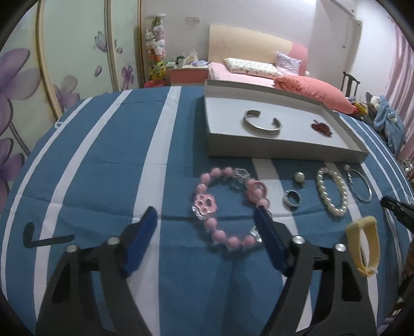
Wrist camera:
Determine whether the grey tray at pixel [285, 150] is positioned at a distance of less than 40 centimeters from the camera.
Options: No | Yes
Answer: Yes
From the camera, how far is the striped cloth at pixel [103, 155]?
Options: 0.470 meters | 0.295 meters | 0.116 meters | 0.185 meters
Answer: 0.185 meters
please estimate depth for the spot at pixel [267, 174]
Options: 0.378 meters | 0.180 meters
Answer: 0.180 meters
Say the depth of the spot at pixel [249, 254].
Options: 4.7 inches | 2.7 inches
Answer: 4.7 inches
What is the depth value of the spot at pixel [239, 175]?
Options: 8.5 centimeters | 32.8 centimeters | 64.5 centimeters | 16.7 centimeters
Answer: 16.7 centimeters
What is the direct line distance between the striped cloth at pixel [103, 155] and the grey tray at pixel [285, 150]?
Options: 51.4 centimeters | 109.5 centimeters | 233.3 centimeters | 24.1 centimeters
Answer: 24.1 centimeters
